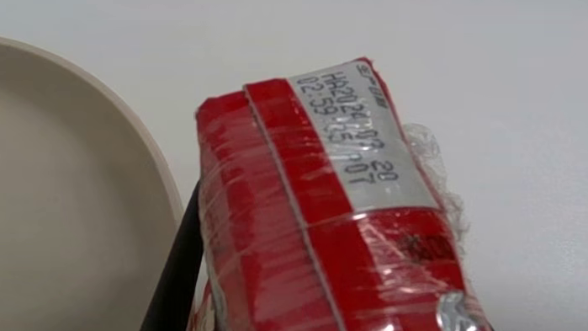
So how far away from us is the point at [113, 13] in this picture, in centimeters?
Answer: 25.0
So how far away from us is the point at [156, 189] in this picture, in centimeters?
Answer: 18.0
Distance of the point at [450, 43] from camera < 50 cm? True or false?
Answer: true
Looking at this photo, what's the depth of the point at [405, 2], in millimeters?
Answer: 251
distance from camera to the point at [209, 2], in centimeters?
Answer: 25.3
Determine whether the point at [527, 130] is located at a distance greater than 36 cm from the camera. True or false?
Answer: false
